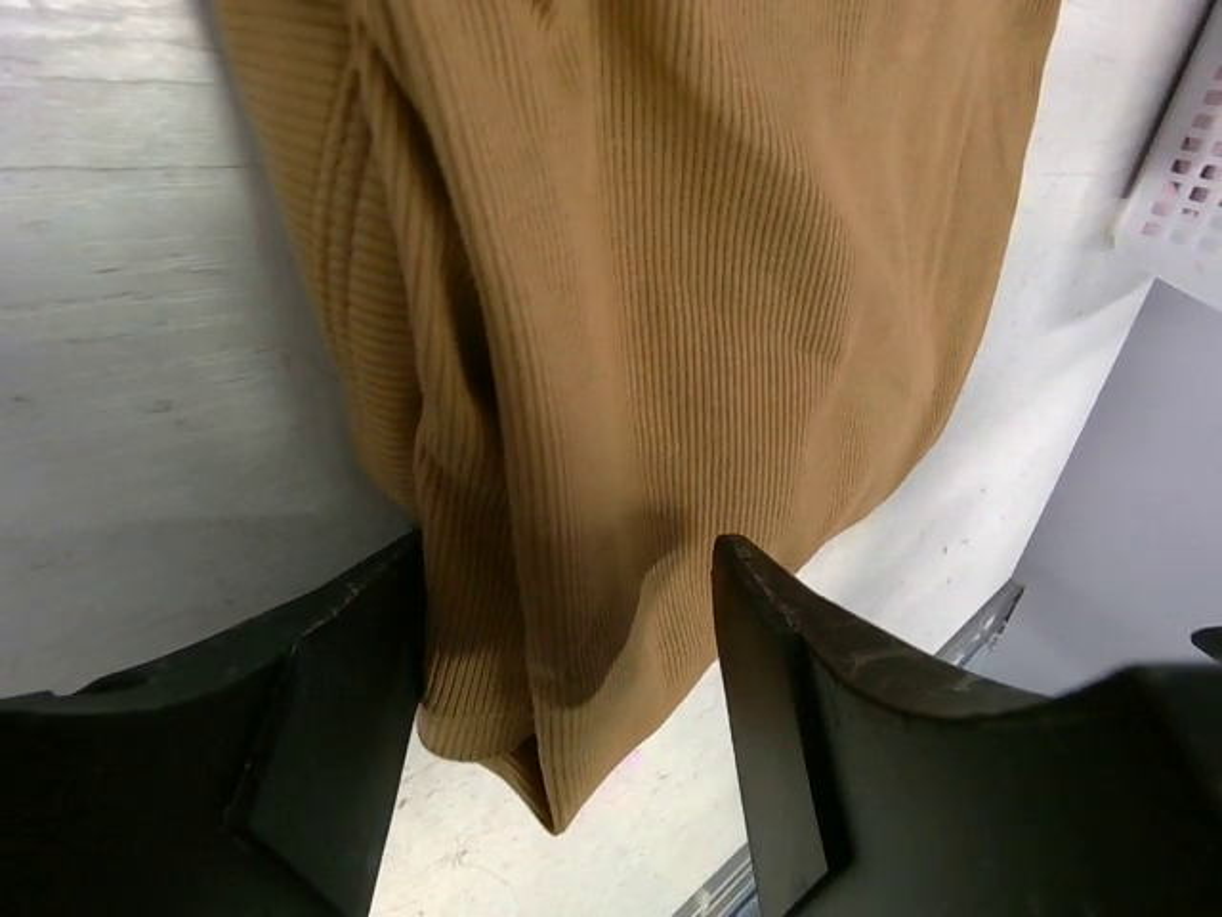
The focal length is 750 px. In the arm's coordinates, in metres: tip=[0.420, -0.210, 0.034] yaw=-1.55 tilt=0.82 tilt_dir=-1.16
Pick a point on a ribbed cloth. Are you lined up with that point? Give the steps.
Ribbed cloth: pixel (652, 262)
Spot straight below the gripper: (569, 550)
Offset right in the picture ≈ 0.010 m
Offset up in the picture ≈ 0.058 m
Picture right, in the arm's axes = (cos(yaw), sin(yaw)) = (cos(-1.55), sin(-1.55)) = (0.021, -1.000)
Picture up, in the arm's axes = (-sin(yaw), cos(yaw)) = (1.000, 0.021)
Move = offset right × picture right + offset up × picture up = 0.010 × (0.021, -1.000) + 0.058 × (1.000, 0.021) = (0.058, -0.009) m
New position = tip + move = (0.420, -0.210) + (0.058, -0.009) = (0.478, -0.219) m
Distance to move = √(0.058² + (-0.009)²) = 0.059 m
Lined up (within 0.02 m)? 0.059 ≥ 0.02, so no
